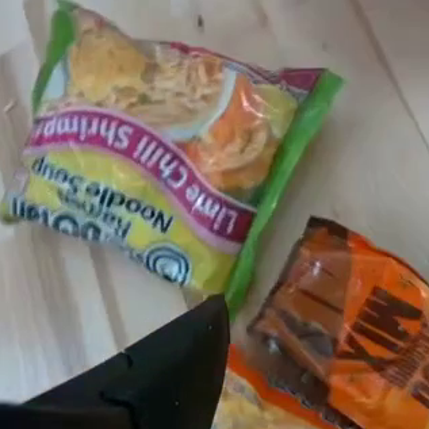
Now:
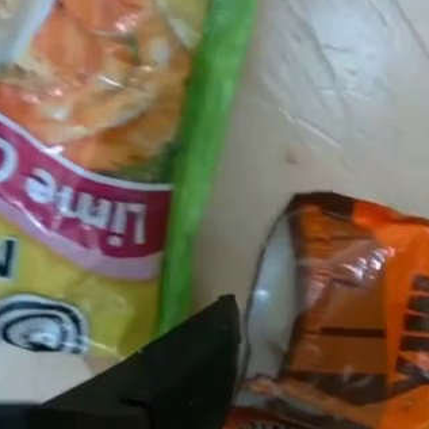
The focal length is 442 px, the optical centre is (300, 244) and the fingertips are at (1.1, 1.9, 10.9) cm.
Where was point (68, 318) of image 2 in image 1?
[183, 263]
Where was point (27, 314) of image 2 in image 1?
[167, 254]
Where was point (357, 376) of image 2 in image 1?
[317, 330]
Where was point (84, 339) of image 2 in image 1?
[187, 277]
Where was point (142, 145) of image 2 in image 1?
[243, 181]
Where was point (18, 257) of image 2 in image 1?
[172, 225]
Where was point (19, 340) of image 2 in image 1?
[159, 269]
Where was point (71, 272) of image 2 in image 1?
[192, 238]
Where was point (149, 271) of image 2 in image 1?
[231, 250]
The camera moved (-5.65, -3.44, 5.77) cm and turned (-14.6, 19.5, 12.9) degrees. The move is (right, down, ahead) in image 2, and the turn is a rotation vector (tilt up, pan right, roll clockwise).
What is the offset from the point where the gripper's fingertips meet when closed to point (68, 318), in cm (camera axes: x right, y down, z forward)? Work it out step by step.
Same point in image 1: (183, 263)
Lens distortion: small
With the camera's turn undone = (183, 263) rotated by (14.6, -19.5, -12.9) degrees = (-9, 192)
Disparity in y = 192 - 318 = -126 px
Pixels from centre = 192 - 244 = -52 px
Depth = (focal length * move down - pixels from centre * move ahead) / disparity = (442 * (-3.44) - (-52) * 5.77) / (-126) = (-1520.48 - (-300.04)) / (-126) = -1220.44 / (-126) = 9.7 cm
Right of the camera = (x - centre x) * depth / focal length = (68 - 300) * 9.7 / 442 = -5.1 cm
Down from the camera = (y - centre y) * depth / focal length = (318 - 244) * 9.7 / 442 = 1.6 cm
From the fingertips = (right, down, depth) - fingertips = (-5.1, 1.6, 9.7) - (1.1, 1.9, 10.9) = (-6.2, -0.3, -1.2) cm
Is that point where the fingertips would close? no
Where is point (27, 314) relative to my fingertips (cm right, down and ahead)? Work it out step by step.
Same point in image 1: (167, 254)
Lens distortion: small
With the camera's turn undone = (167, 254) rotated by (14.6, -19.5, -12.9) degrees = (-35, 186)
Disparity in y = 186 - 314 = -128 px
Pixels from centre = 186 - 244 = -58 px
Depth = (focal length * move down - pixels from centre * move ahead) / disparity = (442 * (-3.44) - (-58) * 5.77) / (-128) = (-1520.48 - (-334.66)) / (-128) = -1185.82 / (-128) = 9.3 cm
Right of the camera = (x - centre x) * depth / focal length = (27 - 300) * 9.3 / 442 = -5.7 cm
Down from the camera = (y - centre y) * depth / focal length = (314 - 244) * 9.3 / 442 = 1.5 cm
From the fingertips = (right, down, depth) - fingertips = (-5.7, 1.5, 9.3) - (1.1, 1.9, 10.9) = (-6.8, -0.4, -1.6) cm
Is that point where the fingertips would close? no
